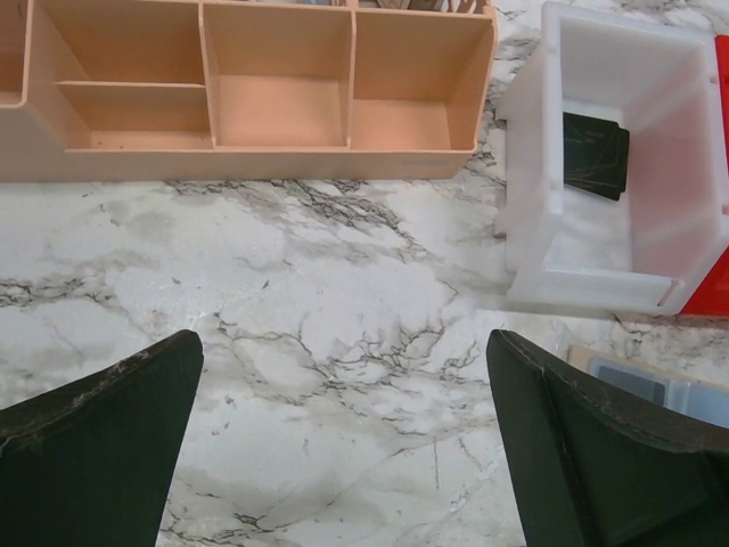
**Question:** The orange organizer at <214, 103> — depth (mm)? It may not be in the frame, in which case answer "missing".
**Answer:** ~291mm

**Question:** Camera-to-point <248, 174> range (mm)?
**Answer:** ~323mm

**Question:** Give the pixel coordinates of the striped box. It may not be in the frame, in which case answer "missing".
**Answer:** missing

